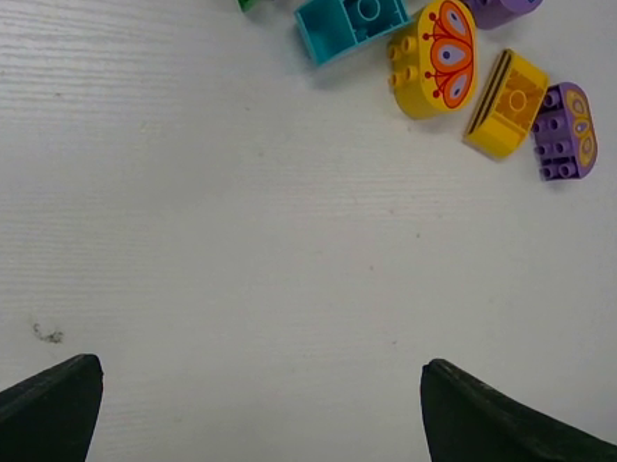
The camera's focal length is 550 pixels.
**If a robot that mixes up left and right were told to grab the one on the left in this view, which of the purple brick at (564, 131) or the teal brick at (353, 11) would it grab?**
the purple brick

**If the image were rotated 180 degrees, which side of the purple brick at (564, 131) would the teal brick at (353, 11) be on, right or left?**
right

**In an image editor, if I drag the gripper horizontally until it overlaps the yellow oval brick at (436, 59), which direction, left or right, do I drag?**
right

